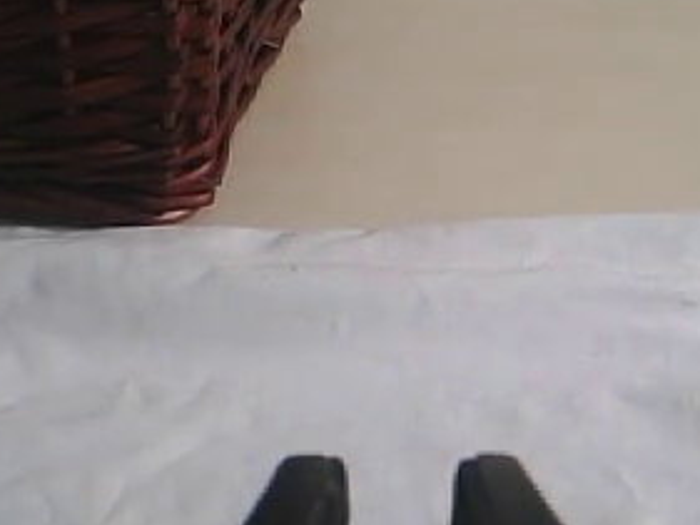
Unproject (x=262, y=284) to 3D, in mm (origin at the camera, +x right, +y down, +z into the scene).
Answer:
(-30, 8, 420)

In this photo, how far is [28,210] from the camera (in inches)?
18.73

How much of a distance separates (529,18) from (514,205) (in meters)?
0.174

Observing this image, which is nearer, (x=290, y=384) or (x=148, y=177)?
(x=290, y=384)

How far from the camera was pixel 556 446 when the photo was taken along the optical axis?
14.50 inches

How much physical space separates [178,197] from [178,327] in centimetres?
7.8

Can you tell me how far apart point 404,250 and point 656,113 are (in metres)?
0.164

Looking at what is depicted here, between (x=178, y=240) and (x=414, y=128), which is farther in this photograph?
(x=414, y=128)

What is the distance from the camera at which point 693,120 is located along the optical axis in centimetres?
53.1

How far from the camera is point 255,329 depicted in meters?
0.409

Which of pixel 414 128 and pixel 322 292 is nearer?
pixel 322 292

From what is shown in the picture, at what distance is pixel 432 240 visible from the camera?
44.7 cm

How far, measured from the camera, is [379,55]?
0.587 meters

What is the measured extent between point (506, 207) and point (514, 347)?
0.088m

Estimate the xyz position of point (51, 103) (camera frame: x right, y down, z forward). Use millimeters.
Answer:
(-110, -59, 456)

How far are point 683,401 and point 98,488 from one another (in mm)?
179

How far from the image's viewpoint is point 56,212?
474 millimetres

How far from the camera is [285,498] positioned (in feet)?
0.347

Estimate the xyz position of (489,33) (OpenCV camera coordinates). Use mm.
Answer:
(70, -114, 605)

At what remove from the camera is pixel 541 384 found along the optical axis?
0.389 meters

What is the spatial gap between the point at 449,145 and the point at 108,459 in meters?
0.215
